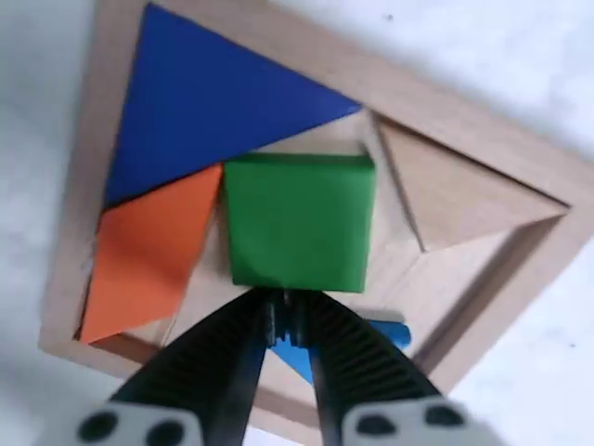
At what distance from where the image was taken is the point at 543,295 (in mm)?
118

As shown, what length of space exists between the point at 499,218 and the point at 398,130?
1.27 inches

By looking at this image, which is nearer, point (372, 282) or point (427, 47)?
point (427, 47)

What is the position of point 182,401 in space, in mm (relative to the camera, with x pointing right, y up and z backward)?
(-20, -35, -79)

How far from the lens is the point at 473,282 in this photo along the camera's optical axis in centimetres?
11.7

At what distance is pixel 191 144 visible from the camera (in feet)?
0.32

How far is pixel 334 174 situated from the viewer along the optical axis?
3.75 inches

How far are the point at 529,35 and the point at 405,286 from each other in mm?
68

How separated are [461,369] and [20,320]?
0.14m

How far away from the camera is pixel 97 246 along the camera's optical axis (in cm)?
11.3

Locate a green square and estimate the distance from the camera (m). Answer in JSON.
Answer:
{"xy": [299, 220], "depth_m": 0.102}

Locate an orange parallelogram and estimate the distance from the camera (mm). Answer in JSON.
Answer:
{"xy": [148, 251], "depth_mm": 112}

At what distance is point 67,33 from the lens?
0.09m

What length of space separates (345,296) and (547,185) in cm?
5.9

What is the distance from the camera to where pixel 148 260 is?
0.371ft

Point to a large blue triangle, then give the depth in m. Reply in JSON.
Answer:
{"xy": [203, 103], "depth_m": 0.093}

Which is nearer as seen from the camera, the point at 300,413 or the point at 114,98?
the point at 114,98

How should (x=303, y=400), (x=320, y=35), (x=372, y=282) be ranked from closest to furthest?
(x=320, y=35) → (x=372, y=282) → (x=303, y=400)

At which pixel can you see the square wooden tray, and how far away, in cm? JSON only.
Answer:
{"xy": [463, 136], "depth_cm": 9.0}

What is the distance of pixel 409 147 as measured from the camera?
0.09 meters

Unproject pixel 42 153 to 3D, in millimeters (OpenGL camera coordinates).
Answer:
(-64, 16, -108)
